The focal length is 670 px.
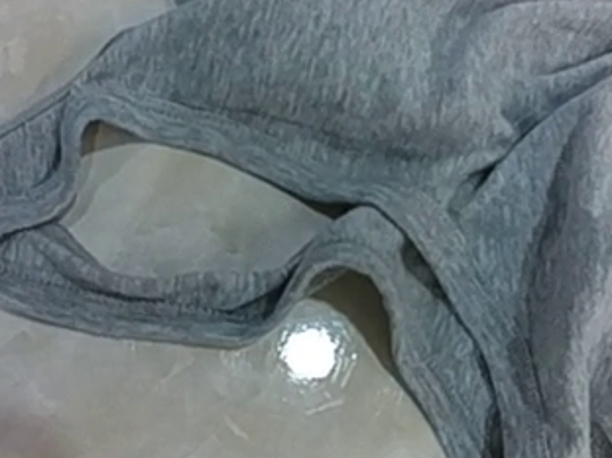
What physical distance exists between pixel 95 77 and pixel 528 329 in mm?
167

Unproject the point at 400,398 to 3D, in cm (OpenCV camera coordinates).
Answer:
(3.1, 5.6, 21.6)

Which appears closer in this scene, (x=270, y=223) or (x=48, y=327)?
(x=48, y=327)

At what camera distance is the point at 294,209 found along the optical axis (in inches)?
8.96

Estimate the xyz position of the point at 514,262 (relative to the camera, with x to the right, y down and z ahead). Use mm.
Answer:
(71, 12, 222)

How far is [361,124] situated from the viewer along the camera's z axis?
0.223m

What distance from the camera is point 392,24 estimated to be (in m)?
0.226

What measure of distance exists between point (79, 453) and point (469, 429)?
12.7cm

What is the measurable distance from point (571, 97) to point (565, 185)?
4.6 centimetres

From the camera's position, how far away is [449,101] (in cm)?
22.0

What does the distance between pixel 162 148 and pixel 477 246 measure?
4.43 inches

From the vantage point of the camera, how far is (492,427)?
0.705ft

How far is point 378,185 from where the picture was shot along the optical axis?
8.59 inches

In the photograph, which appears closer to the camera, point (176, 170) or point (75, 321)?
point (75, 321)

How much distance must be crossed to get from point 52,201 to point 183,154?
48mm

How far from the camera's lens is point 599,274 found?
0.199 metres

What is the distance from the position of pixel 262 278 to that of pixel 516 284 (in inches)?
3.44

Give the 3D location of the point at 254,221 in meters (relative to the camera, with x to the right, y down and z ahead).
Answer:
(-0.017, -0.003, 0.224)

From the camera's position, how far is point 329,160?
23.0 cm

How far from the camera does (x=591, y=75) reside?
0.242 meters
